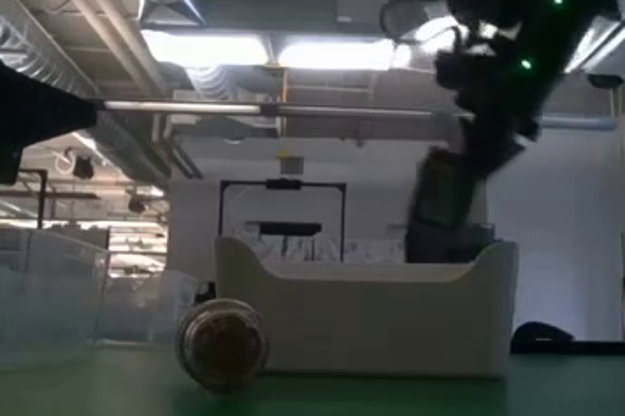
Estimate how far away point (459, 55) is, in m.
0.53
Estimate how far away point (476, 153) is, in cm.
55.3
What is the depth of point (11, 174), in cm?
46.1
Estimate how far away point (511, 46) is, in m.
0.53
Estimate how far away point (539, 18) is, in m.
0.51
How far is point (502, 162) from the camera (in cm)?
58.6
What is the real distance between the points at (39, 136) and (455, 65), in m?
0.36
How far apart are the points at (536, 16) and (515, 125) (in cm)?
11.9
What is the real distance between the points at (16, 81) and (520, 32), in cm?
42.1
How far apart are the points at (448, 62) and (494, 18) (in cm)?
6.5
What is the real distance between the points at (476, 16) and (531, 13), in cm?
5.9
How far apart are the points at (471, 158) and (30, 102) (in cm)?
37.8
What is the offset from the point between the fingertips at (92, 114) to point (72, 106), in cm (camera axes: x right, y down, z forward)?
-0.9, -0.3, -1.0
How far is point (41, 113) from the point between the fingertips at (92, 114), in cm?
3.2
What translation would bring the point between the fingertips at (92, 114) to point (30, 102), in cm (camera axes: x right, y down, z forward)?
-3.1, -0.3, -2.1
